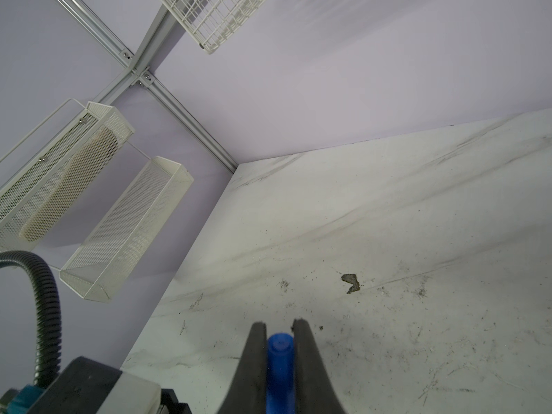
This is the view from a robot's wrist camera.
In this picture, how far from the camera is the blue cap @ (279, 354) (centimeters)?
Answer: The camera is 7.9 cm from the blue cap @ (279, 354).
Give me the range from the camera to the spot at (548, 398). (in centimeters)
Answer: I'd estimate 18.4 cm.
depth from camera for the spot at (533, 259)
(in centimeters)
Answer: Estimated at 22.9 cm.
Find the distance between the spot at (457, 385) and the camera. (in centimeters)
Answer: 21.9 cm from the camera.
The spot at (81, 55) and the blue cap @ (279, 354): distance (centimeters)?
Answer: Best guess: 77.6 cm.
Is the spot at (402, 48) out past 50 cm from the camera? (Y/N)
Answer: N.
